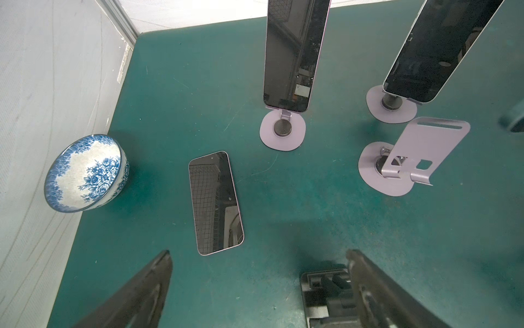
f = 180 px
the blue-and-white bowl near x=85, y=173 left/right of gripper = left
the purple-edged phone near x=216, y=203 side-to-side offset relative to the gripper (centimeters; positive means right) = -7
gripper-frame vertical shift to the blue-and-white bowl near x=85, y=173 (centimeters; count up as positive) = -8
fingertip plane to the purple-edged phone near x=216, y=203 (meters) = 0.17
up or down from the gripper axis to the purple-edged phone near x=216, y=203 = down
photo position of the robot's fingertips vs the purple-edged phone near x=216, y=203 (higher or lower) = lower
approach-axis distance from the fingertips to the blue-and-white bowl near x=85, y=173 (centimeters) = 21
